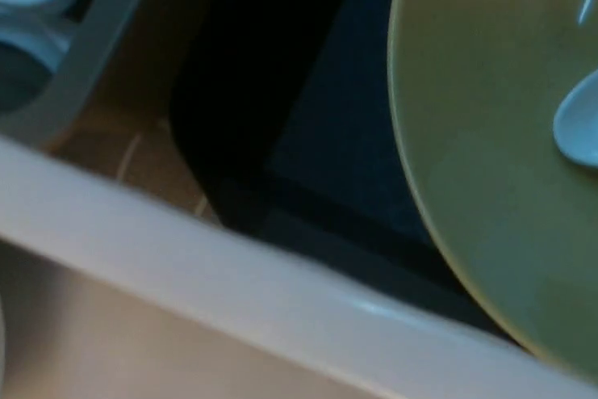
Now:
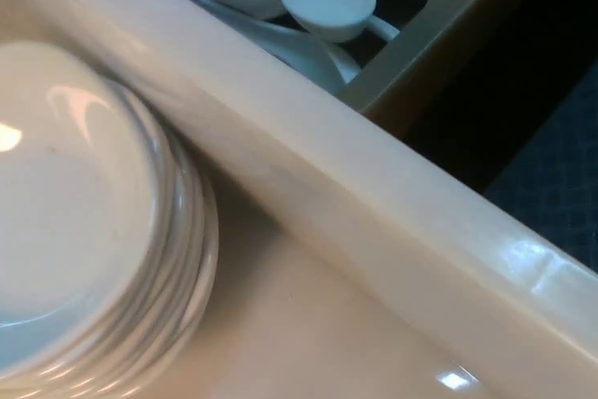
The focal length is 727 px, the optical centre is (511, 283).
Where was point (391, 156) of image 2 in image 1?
[79, 211]
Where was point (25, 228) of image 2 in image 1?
out of view
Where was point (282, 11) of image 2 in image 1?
out of view
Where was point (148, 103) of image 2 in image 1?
out of view
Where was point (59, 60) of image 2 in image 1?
out of view
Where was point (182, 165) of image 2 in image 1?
out of view
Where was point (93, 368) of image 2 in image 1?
out of view
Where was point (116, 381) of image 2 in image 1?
out of view
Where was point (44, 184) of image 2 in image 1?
out of view
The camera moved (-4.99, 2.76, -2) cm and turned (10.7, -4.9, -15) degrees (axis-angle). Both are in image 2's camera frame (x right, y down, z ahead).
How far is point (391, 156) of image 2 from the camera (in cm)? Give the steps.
In image 1: (79, 211)
Lens distortion: small
Without the rotation = (79, 211) rotated by (-10.7, 4.9, 15) degrees = (178, 250)
Parallax in x = 178 - 391 = -213 px
Pixels from centre = 178 - 511 = -333 px
Depth = (focal length * move right - pixels from centre * move ahead) / parallax = (727 * (-4.99) - (-333) * (-2)) / (-213) = (-3627.73 - 666) / (-213) = -4293.73 / (-213) = 20.2 cm
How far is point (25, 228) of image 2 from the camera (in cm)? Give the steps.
In image 1: out of view, so can't triangulate
Estimated depth: about 29.6 cm
